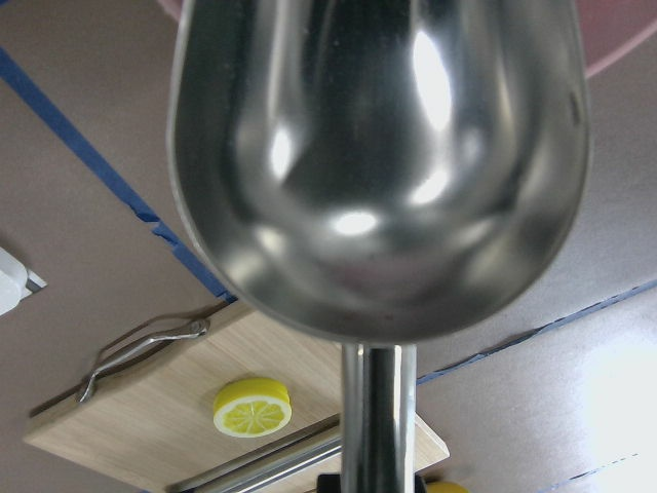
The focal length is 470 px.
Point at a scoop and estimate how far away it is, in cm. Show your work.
Location: (380, 158)
Endpoints: (179, 204), (577, 204)
Apparent span = 577 - 179 = 398 px
Actual span ~ 10.0 cm
Distance = focal length * actual span / apparent span = 470 * 10.0 / 398 = 11.8 cm
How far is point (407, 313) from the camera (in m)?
0.116
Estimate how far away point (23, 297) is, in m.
0.293
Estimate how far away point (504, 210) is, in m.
0.123
